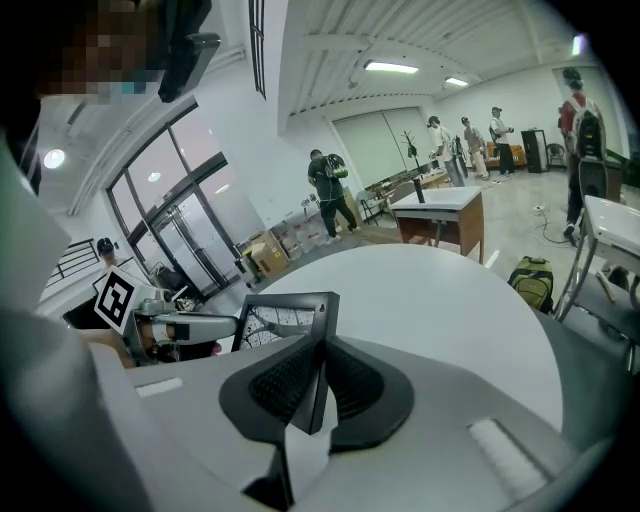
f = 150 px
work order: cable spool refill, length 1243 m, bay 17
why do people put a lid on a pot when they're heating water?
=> the lid traps heat and steam, so the water boils faster.
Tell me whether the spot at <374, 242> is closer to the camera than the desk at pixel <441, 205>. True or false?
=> false
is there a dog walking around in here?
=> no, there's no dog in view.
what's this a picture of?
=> it's a fisheye view from a gripper over a round white table, with several people standing around a big white-walled room behind it.
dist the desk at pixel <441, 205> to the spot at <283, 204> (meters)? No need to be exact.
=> 2.9 m
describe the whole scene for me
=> a gripper with dark fingers is holding a dark-framed object over a round white table in a bright indoor space. behind it there are people standing around, some desks, cardboard boxes and a green backpack on the floor. tall glass doors are on the left and strip lights hang from the ceiling.
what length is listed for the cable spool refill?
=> the listed length is 1243 m.
